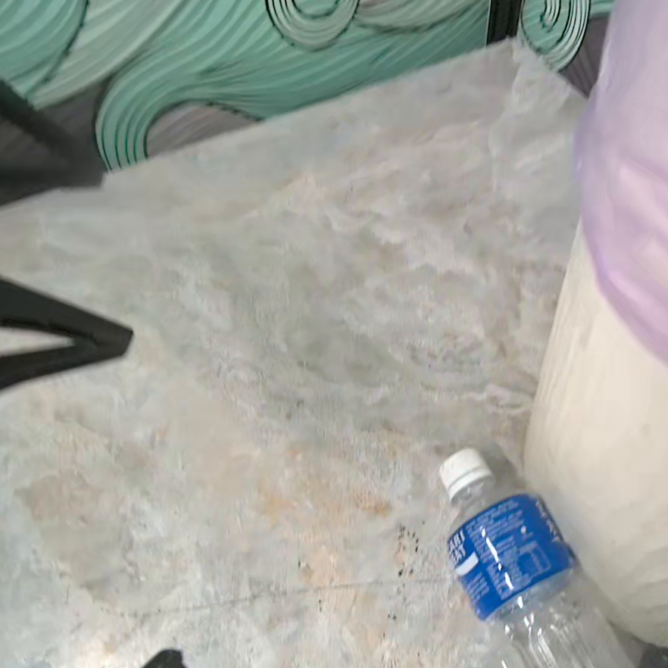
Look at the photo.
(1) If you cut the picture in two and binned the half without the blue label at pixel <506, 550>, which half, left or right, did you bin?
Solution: left
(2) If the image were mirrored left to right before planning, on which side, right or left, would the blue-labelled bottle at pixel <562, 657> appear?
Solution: left
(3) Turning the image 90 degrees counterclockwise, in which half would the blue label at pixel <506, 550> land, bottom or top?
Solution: top
